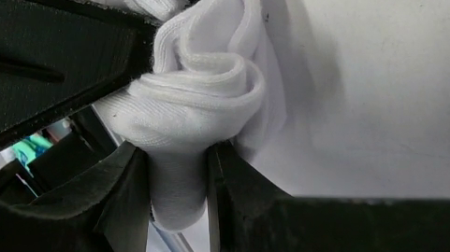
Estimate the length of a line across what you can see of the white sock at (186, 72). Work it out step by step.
Physical size ~ 5.8 cm
Opposite edges: (101, 117), (265, 31)
Apparent size = sqrt((265 - 101)**2 + (117 - 31)**2) = 185 px
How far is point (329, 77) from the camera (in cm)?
9.7
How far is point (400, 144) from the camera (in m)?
0.09
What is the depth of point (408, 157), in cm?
9.2
